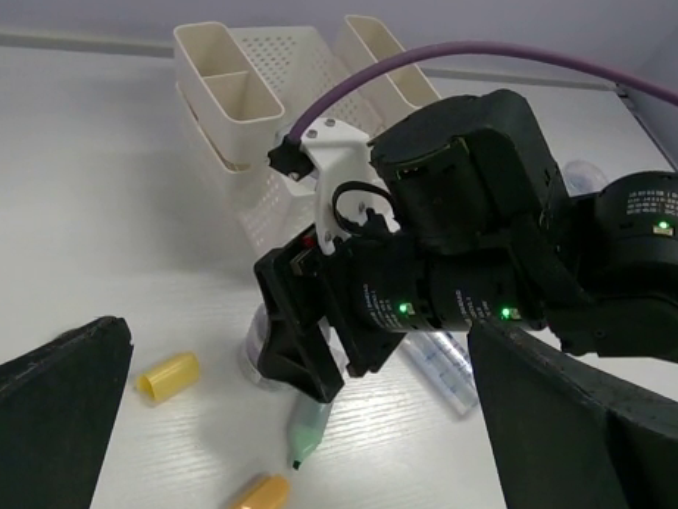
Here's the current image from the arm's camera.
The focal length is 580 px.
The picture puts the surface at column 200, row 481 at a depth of 38.7 cm.
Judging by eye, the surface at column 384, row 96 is 50.6 cm from the camera.
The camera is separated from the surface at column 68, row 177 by 49.4 cm.
